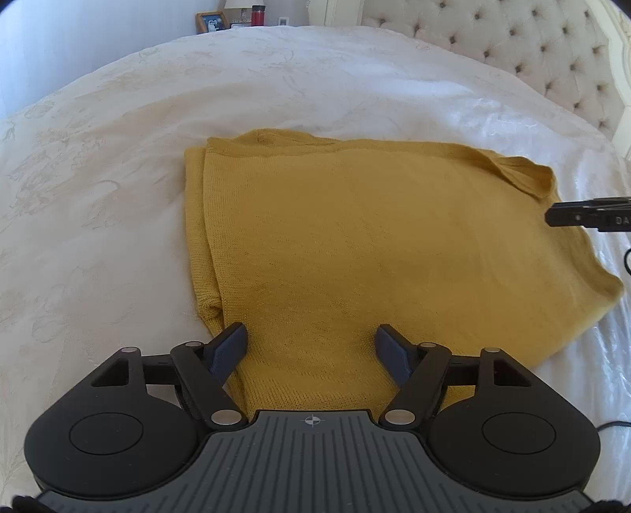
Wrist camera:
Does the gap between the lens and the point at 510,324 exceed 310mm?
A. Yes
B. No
B
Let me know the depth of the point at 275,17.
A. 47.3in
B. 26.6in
A
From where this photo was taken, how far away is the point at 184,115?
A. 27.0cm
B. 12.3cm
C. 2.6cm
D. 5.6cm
A
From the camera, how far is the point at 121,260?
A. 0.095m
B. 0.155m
B
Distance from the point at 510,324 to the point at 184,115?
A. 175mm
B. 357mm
B
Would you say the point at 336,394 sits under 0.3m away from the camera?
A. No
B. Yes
B
